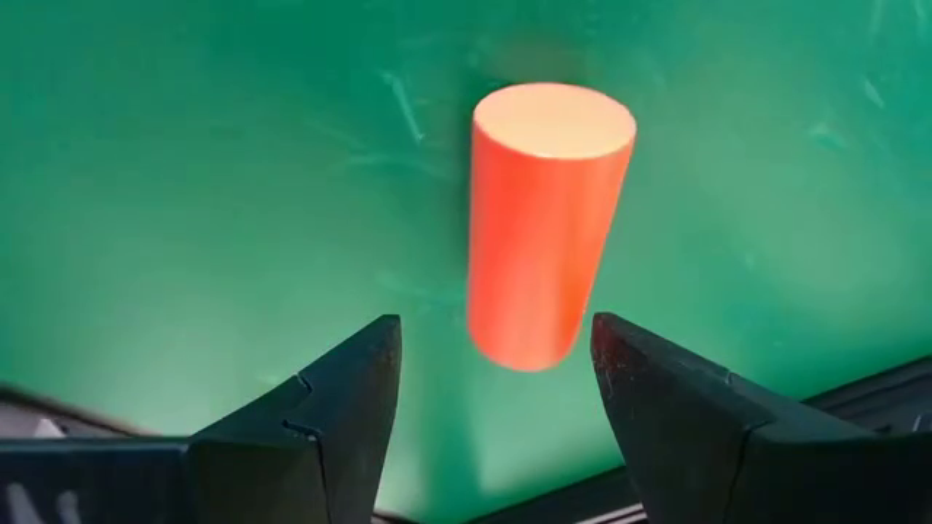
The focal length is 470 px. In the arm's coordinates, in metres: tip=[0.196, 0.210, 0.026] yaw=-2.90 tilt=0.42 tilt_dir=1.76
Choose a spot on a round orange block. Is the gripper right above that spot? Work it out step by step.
Round orange block: at (546, 219)
Where the gripper would land: (508, 314)
Offset right in the picture ≈ 0.006 m
Offset up in the picture ≈ 0.027 m
Picture right, in the arm's axes = (cos(yaw), sin(yaw)) = (cos(-2.90), sin(-2.90)) = (-0.971, -0.239)
Picture up, in the arm's axes = (-sin(yaw), cos(yaw)) = (0.239, -0.971)
Move = offset right × picture right + offset up × picture up = 0.006 × (-0.971, -0.239) + 0.027 × (0.239, -0.971) = (0.001, -0.028) m
Goal = tip + move = (0.196, 0.210) + (0.001, -0.028) = (0.197, 0.182) m
Length of the move = √(0.001² + (-0.028)²) = 0.028 m
Lined up (within 0.02 m)? 0.028 ≥ 0.02, so no
